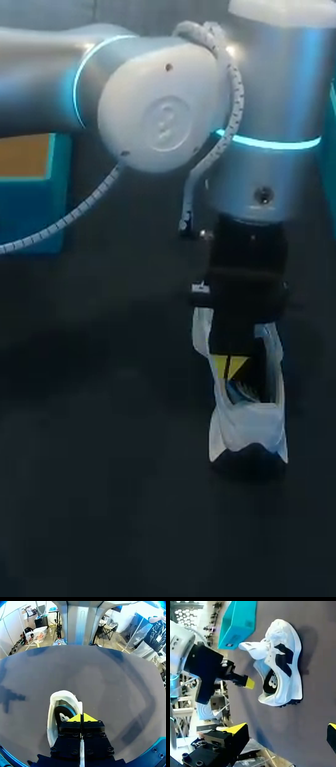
For this image, determine the depth of the sneaker at (278,668). Reply in plain English. -> The depth is 0.274 meters.
How far does the spot at pixel (267,753) lie from the point of view of this shot? Reply in plain English. -> 2.039 meters or so.
What is the direct line distance between the spot at pixel (299,656) and the sneaker at (278,668)? Reply in plain English. -> Best guess: 0.096 meters.
In three-dimensional space, how far apart are the spot at pixel (206,619) and the spot at pixel (228,671)? Reply in plain English. -> Best guess: 9.132 meters.
For this image, determine the depth of the spot at pixel (244,721). Reply in plain English. -> It's 0.766 meters away.
